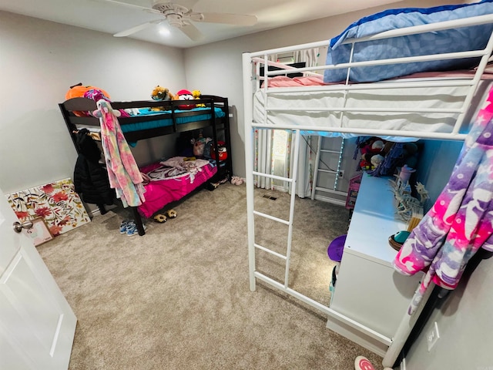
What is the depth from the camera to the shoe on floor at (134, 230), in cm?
245.0
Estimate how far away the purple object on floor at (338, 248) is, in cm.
147.8
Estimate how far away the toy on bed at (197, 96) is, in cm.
321.7
